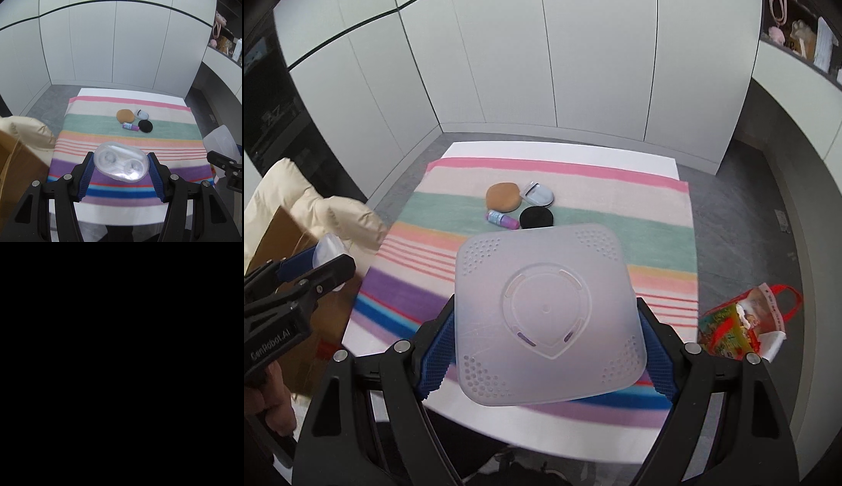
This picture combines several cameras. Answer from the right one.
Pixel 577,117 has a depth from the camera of 107.5 cm.
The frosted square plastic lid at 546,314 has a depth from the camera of 10.9 cm.
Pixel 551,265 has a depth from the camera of 12.3 cm.
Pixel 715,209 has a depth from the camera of 89.2 cm.
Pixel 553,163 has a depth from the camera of 44.6 cm.
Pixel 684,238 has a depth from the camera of 32.7 cm.
